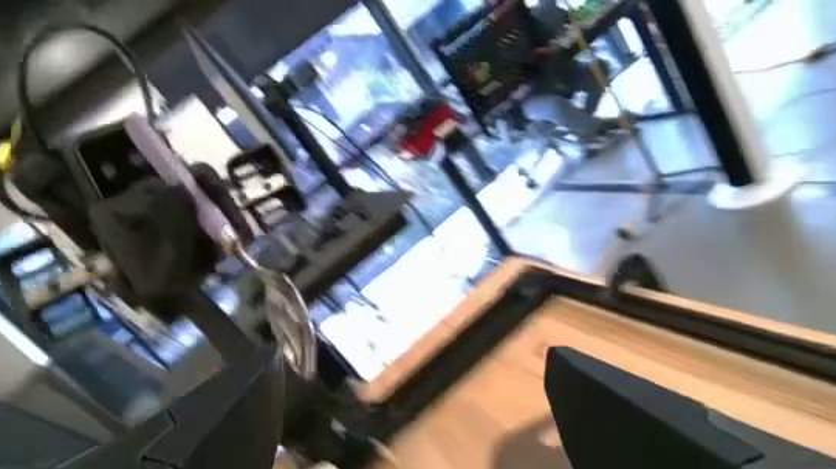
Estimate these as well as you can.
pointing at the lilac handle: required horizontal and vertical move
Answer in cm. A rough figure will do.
14 to the left, 2 up

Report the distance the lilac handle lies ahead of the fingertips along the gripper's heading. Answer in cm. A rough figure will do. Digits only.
21

